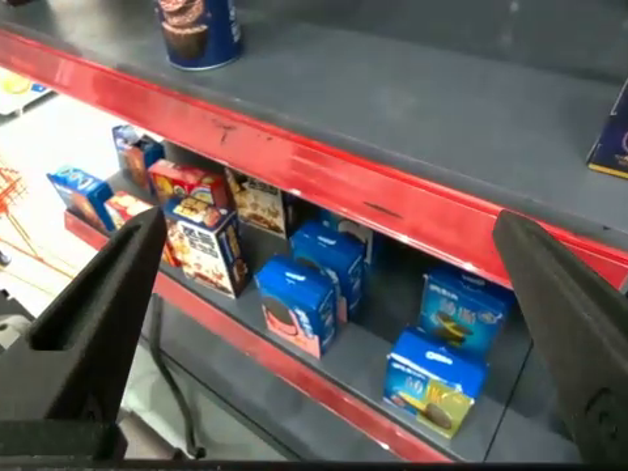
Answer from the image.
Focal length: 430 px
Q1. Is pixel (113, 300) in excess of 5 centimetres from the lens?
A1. yep

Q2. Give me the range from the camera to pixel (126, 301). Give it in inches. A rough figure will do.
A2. Its depth is about 4 inches.

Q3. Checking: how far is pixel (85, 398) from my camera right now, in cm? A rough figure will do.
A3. About 7 centimetres from the camera.

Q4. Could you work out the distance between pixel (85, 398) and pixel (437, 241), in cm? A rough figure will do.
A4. About 19 centimetres, straight-line.

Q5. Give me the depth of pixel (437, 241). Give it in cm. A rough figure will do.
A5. 23 centimetres from the camera.

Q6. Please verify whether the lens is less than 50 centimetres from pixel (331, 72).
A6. yep

